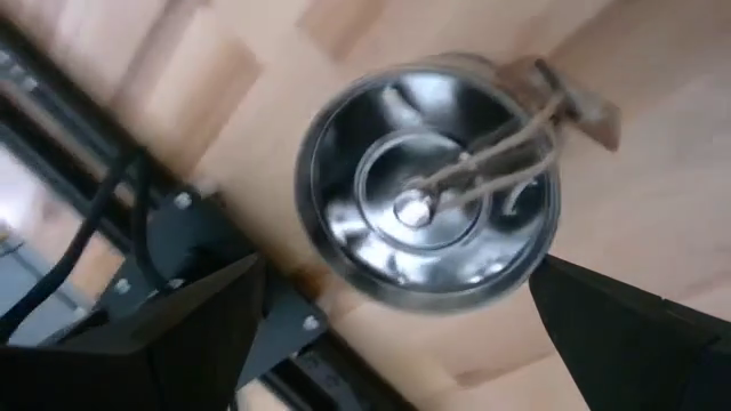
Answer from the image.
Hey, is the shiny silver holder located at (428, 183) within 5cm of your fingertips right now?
yes

